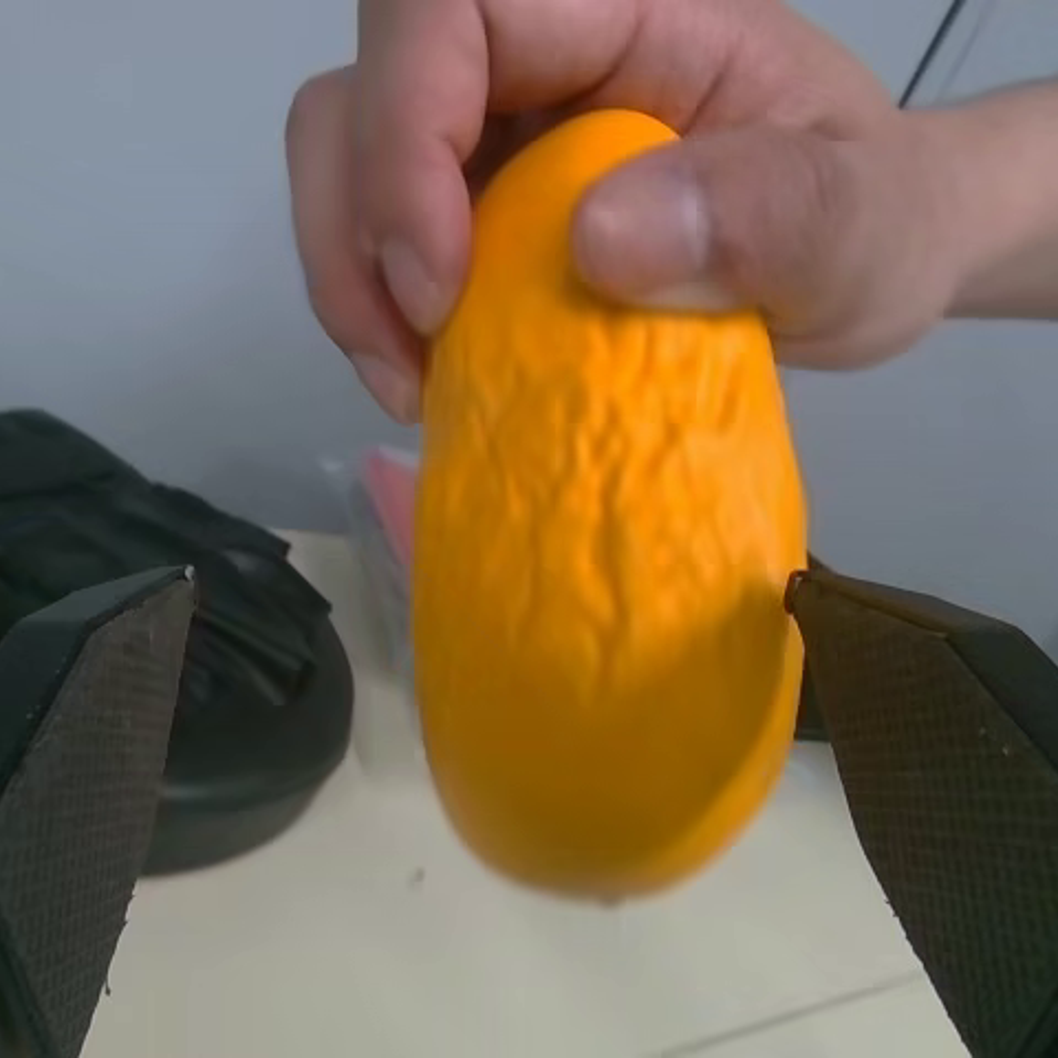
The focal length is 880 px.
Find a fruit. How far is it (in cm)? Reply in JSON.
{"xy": [611, 508], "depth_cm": 10.0}
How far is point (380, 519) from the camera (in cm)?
54.3
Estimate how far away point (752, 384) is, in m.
0.111
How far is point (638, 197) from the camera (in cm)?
10.3
